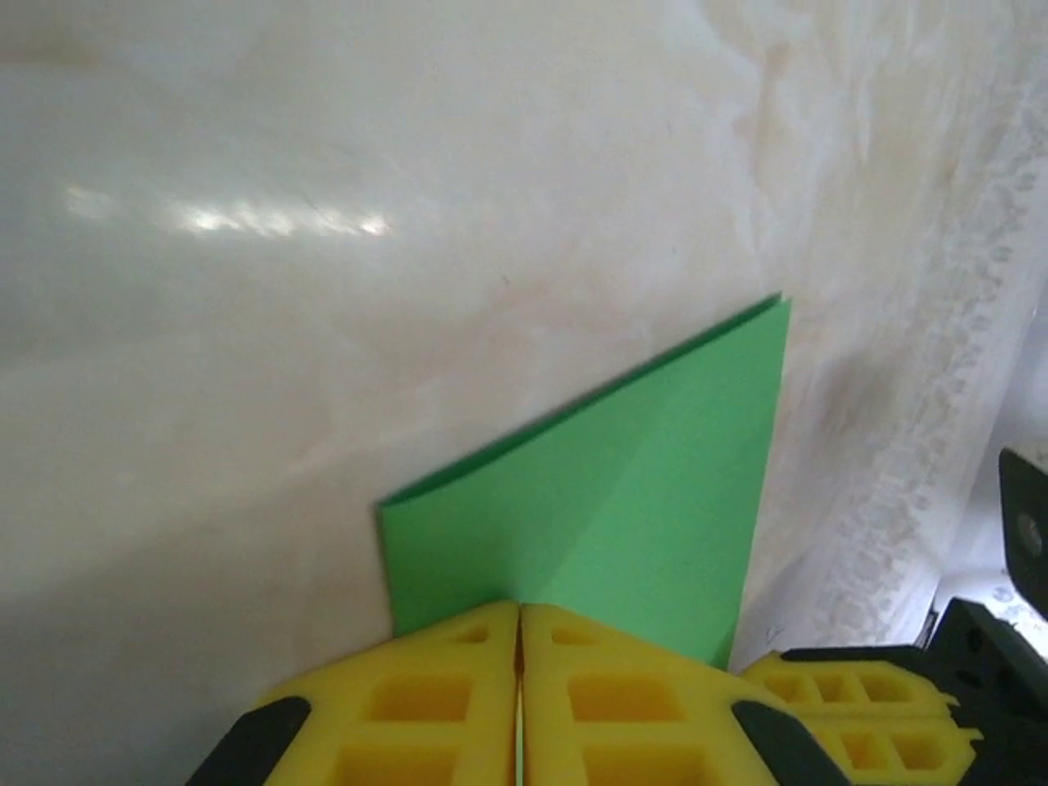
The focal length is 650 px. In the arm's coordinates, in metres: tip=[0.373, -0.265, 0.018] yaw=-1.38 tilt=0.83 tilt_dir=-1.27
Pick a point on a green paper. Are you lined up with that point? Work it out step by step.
Green paper: at (609, 511)
Where the gripper would land if lowered straight down: (507, 626)
Error right in the image ≈ 0.024 m
Error up in the image ≈ 0.010 m
Image right, in the arm's axes = (cos(yaw), sin(yaw)) = (cos(-1.38), sin(-1.38)) = (0.190, -0.982)
Image up, in the arm's axes = (-sin(yaw), cos(yaw)) = (0.982, 0.190)
Move = error right × image right + error up × image up = 0.024 × (0.190, -0.982) + 0.010 × (0.982, 0.190) = (0.014, -0.022) m
Goal = tip + move = (0.373, -0.265) + (0.014, -0.022) = (0.387, -0.287) m
Length of the move = √(0.014² + (-0.022)²) = 0.026 m
Lined up (within 0.02 m)? 0.026 ≥ 0.02, so no
